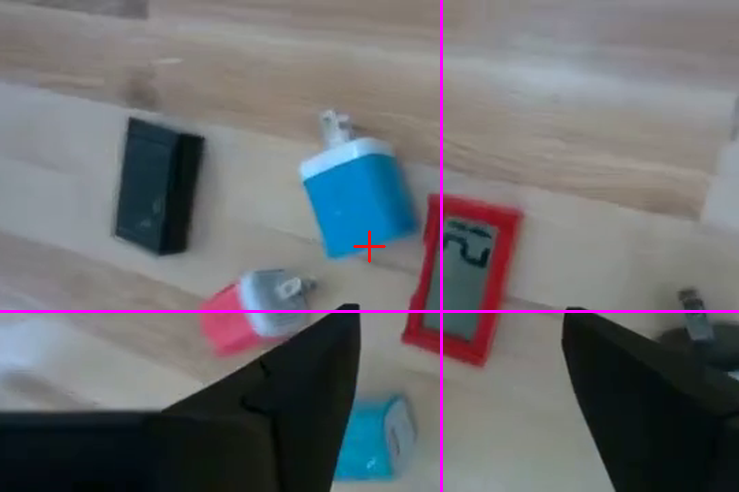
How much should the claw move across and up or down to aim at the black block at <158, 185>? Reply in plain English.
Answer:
Just 0.139 metres to the left and 0.009 metres up.
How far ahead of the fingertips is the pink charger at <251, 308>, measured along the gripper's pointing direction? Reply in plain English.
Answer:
0.068 metres forward.
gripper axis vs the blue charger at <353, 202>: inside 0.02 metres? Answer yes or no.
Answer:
No
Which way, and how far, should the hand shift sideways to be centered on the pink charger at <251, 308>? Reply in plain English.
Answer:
It's 0.082 metres to the left.
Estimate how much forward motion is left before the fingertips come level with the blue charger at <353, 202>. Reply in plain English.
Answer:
0.062 metres from the fingertips.
